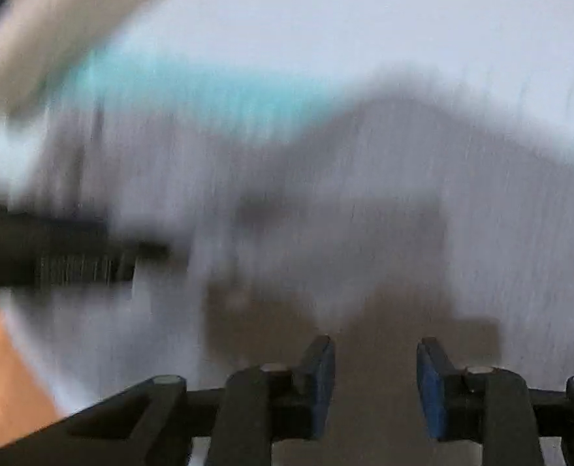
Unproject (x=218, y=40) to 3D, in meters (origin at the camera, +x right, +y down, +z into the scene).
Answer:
(-0.075, -0.194, 0.464)

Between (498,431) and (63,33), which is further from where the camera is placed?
(63,33)

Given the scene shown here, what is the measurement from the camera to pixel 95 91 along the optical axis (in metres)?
0.534

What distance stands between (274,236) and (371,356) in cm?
10.4

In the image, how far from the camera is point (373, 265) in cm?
27.3

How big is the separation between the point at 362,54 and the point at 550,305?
24.1 centimetres

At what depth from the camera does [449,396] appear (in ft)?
0.305

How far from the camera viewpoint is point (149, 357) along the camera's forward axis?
1.017 feet

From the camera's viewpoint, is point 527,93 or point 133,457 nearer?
point 133,457

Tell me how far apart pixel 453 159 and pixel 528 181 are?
4.9 cm

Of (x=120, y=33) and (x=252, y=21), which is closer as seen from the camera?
(x=252, y=21)

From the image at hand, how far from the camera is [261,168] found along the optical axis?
0.346 m

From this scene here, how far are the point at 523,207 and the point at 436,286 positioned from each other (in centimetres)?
6.8

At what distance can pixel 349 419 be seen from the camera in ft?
0.775

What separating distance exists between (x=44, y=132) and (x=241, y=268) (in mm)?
393

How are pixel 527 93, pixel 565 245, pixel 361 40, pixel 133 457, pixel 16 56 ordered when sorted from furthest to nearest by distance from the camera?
pixel 16 56
pixel 361 40
pixel 527 93
pixel 565 245
pixel 133 457

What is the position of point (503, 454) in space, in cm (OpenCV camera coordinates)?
(3.1, 3.3, 6.1)

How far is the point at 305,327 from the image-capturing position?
0.892 feet

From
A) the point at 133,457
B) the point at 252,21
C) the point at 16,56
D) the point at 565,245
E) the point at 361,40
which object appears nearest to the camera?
the point at 133,457

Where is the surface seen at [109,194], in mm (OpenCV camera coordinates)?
(-159, -34, 411)

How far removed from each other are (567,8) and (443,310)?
262mm

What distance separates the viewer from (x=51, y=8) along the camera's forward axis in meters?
0.572

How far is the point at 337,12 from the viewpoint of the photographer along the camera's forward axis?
1.336 ft
